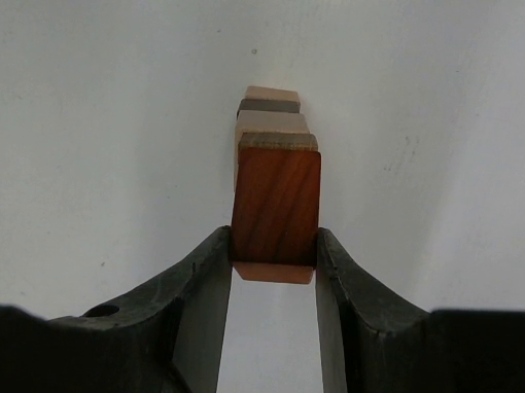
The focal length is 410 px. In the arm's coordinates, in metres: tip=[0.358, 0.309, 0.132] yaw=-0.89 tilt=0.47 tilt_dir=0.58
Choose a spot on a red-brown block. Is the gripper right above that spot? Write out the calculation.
Red-brown block: pixel (278, 180)
Spot straight below the gripper: (273, 236)
Gap right in the image ≈ 0.001 m
Gap up in the image ≈ 0.021 m
Image right, in the arm's axes = (cos(yaw), sin(yaw)) = (cos(-0.89), sin(-0.89)) = (0.629, -0.777)
Image up, in the arm's axes = (-sin(yaw), cos(yaw)) = (0.777, 0.629)
Move = gap right × image right + gap up × image up = 0.001 × (0.629, -0.777) + 0.021 × (0.777, 0.629) = (0.017, 0.012) m
New position = tip + move = (0.358, 0.309) + (0.017, 0.012) = (0.375, 0.321) m
Distance to move = √(0.017² + 0.012²) = 0.021 m
Lined up (within 0.02 m)? 0.021 ≥ 0.02, so no
